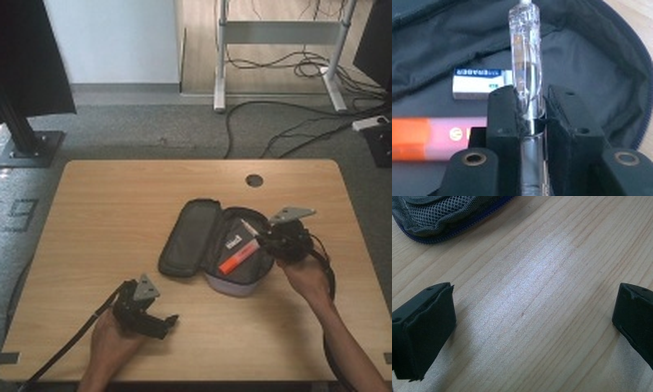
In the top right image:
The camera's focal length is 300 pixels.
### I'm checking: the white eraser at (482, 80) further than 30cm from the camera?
no

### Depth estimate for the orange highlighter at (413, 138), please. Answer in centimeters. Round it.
16

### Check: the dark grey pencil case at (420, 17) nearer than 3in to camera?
no

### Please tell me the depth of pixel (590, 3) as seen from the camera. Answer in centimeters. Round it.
21

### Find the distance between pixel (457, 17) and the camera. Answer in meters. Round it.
0.20

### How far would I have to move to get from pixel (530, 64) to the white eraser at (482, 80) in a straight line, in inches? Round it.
4

